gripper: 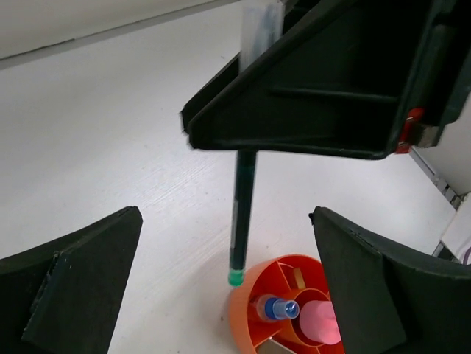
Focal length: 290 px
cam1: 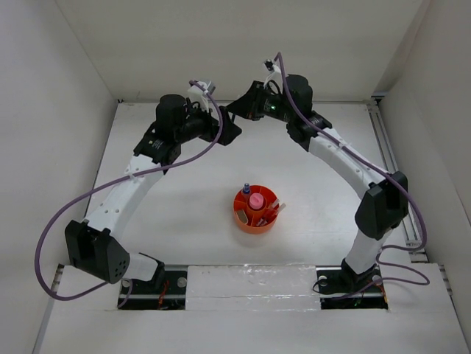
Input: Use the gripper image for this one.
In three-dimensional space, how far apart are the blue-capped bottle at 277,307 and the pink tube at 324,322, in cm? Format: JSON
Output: {"value_cm": 5.0}
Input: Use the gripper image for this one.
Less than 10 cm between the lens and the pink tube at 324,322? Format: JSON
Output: {"value": false}
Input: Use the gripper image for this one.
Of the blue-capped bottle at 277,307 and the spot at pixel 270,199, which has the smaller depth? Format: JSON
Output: {"value": "blue-capped bottle at 277,307"}
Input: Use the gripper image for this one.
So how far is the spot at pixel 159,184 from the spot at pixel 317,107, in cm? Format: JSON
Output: {"value_cm": 36.9}
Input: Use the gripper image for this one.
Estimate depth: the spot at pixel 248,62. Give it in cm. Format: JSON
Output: {"value_cm": 10.9}
